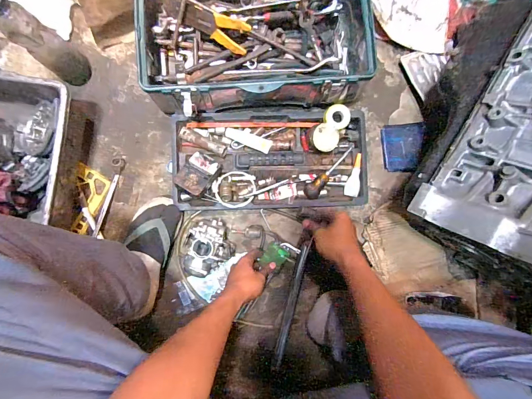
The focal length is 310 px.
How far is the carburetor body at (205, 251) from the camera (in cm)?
66.6
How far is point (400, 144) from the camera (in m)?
0.723
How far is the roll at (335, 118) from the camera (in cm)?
68.6
